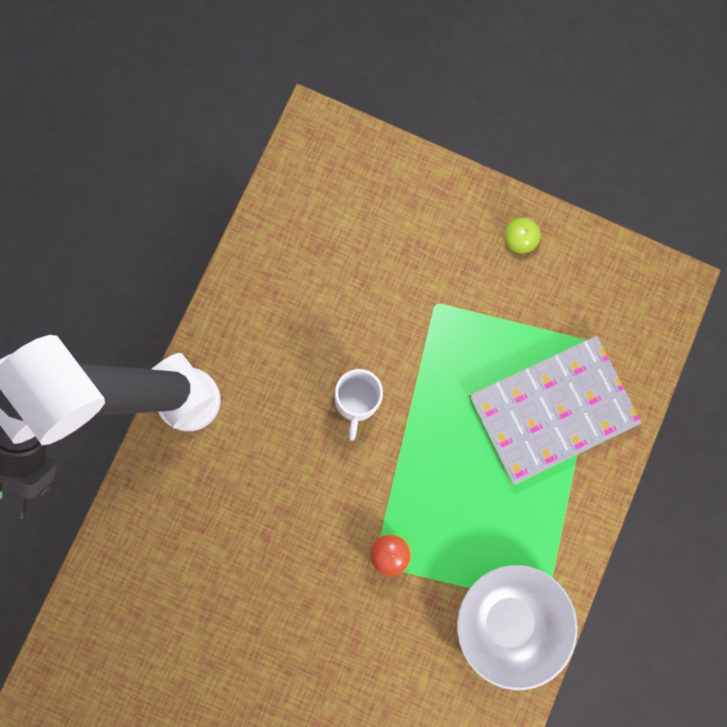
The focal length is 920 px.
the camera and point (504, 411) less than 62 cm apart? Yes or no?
No

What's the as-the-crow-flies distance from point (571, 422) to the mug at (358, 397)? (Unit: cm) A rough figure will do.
36 cm

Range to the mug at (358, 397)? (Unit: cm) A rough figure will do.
154 cm

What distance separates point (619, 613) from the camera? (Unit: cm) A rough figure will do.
241 cm

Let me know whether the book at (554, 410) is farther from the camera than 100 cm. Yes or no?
Yes

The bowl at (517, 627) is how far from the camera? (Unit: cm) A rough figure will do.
149 cm

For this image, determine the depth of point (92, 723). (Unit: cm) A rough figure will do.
144 cm

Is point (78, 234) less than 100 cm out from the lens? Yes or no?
No

